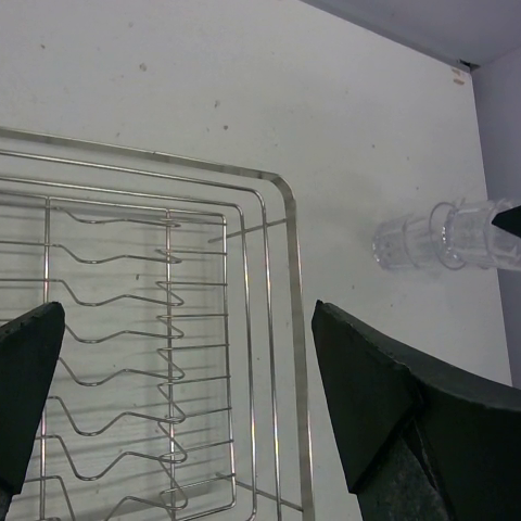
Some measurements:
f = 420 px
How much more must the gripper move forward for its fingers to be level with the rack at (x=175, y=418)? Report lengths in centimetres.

7.7 cm ahead.

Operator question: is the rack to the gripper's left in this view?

yes

